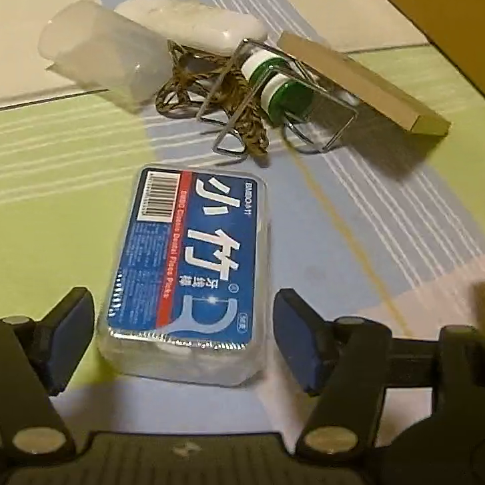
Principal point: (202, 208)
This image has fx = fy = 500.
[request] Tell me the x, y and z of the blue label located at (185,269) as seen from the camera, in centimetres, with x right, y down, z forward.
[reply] 0.0, 3.0, 16.3
